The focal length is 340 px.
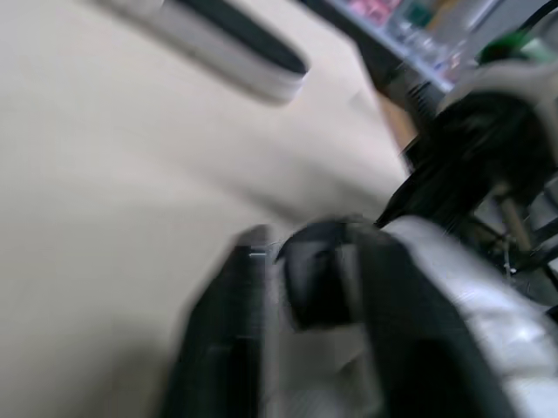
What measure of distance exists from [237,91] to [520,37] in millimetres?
169

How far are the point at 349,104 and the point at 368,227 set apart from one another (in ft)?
0.983

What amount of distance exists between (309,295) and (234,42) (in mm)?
205

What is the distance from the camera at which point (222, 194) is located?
6.31 inches

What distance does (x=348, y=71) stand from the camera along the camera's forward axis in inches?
17.57

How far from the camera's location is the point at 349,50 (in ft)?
1.790

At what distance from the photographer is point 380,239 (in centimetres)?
8.2

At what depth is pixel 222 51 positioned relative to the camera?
23.9 cm

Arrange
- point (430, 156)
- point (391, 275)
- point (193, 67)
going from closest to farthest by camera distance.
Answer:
point (391, 275), point (430, 156), point (193, 67)

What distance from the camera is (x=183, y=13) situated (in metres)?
0.224

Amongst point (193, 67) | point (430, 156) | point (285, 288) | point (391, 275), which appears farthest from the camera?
point (193, 67)

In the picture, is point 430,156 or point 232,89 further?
point 232,89

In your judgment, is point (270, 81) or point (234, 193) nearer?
point (234, 193)

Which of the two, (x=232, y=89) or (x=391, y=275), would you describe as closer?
(x=391, y=275)

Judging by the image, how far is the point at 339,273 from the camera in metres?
0.092

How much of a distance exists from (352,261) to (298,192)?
119 mm

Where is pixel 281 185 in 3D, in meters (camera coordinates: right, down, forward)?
(0.001, -0.014, 0.194)

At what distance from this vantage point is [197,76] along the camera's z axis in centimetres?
22.8

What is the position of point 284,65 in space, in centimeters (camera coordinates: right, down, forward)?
(0.4, -10.7, 25.4)

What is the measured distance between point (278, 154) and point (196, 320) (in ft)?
0.529

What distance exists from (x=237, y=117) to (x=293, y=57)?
95mm

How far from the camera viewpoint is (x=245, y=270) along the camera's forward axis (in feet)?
0.242

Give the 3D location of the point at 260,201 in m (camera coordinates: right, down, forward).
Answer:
(-0.010, -0.004, 0.173)
